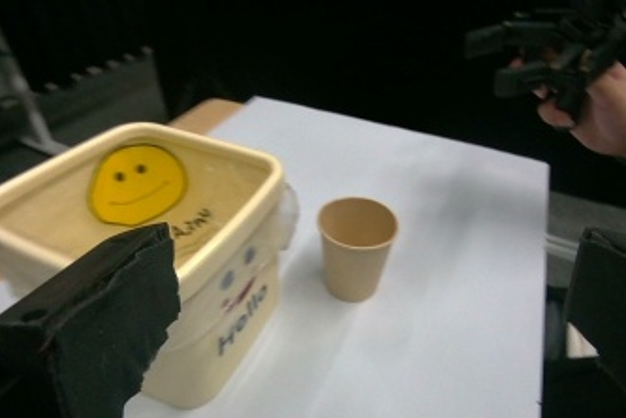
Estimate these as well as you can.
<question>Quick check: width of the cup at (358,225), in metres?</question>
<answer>0.057</answer>
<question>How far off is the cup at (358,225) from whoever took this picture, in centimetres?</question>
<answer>41.5</answer>
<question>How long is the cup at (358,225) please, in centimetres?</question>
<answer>9.8</answer>
